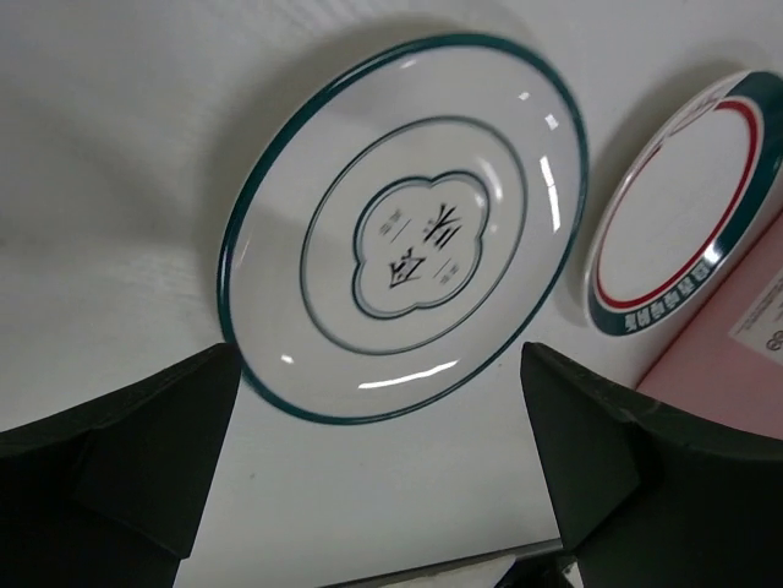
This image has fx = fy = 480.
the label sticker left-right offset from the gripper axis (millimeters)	305 to the right
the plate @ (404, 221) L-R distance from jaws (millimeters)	10 to the right
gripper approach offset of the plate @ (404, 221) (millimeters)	75
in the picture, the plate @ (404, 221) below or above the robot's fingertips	above
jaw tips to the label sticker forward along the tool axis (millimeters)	144
